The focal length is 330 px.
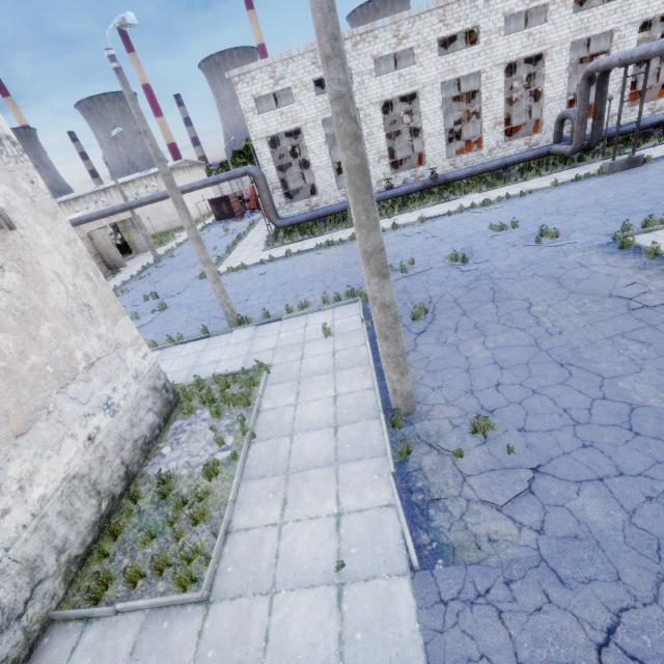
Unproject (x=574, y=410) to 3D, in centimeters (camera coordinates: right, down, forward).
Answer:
(445, 144, 610)

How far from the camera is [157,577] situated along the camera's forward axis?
5336 mm

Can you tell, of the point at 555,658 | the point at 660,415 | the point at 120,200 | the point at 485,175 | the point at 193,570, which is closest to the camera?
the point at 555,658

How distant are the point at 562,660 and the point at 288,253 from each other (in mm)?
19220

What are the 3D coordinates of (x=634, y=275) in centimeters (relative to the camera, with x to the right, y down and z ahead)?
(845, -158, 928)

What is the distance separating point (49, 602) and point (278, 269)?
51.4ft

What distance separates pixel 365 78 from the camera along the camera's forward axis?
2403 cm

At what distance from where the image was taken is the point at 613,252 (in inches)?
420

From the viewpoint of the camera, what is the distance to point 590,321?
26.6ft

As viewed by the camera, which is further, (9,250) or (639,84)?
(639,84)

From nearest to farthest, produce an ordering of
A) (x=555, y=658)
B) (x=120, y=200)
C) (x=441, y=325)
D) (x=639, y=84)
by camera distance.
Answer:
1. (x=555, y=658)
2. (x=441, y=325)
3. (x=639, y=84)
4. (x=120, y=200)

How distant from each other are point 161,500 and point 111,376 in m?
2.97

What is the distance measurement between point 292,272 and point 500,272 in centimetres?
1010

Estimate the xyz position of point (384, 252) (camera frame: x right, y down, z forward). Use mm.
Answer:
(854, -1293, 5410)

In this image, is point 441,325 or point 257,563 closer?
point 257,563

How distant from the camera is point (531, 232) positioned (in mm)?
13812

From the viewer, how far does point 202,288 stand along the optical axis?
19.3 m

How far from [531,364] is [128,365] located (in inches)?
371

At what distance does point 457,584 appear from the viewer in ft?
14.2

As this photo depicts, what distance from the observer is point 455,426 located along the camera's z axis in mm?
6461

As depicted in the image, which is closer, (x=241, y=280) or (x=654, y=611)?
(x=654, y=611)

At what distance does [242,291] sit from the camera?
56.1 feet

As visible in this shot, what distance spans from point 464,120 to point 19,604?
168 ft
